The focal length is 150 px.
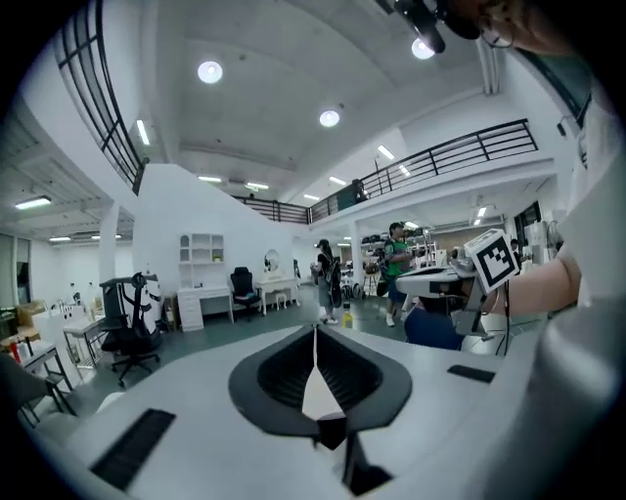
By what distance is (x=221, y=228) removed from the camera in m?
3.06

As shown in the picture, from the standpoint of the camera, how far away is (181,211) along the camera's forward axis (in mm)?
2463

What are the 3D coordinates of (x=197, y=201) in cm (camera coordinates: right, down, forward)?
(-258.5, -108.1, 269.1)

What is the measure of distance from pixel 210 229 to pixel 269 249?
1.55 metres

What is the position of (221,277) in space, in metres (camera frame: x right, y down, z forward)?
(-2.073, 0.630, 2.985)

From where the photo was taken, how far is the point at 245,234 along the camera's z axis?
11.293ft

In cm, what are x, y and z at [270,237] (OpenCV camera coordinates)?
(-117.2, -33.6, 391.9)

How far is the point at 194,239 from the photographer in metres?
2.62

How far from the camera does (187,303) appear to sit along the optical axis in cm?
212.0

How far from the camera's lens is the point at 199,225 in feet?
8.92

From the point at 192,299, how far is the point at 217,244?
1.29 metres

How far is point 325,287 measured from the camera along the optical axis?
2689 millimetres

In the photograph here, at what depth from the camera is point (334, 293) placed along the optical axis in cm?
270.4

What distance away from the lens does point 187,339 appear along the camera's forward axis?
1760 mm
